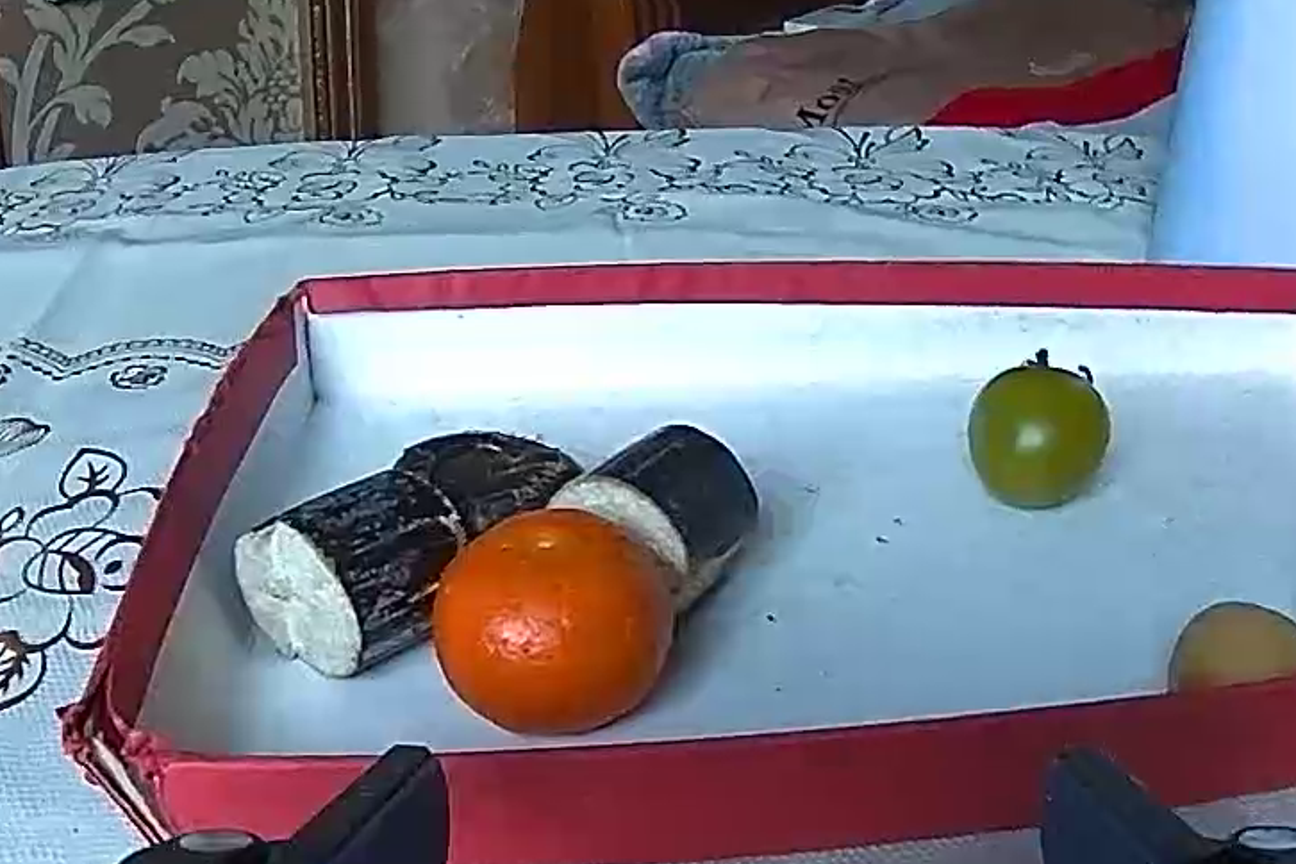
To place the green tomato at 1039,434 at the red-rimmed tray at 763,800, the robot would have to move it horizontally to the left in the image.
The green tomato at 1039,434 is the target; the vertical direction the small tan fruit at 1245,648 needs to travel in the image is up.
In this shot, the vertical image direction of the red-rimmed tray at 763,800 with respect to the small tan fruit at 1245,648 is down.
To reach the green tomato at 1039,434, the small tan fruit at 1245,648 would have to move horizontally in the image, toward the left.
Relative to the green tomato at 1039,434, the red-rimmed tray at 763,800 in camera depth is closer.
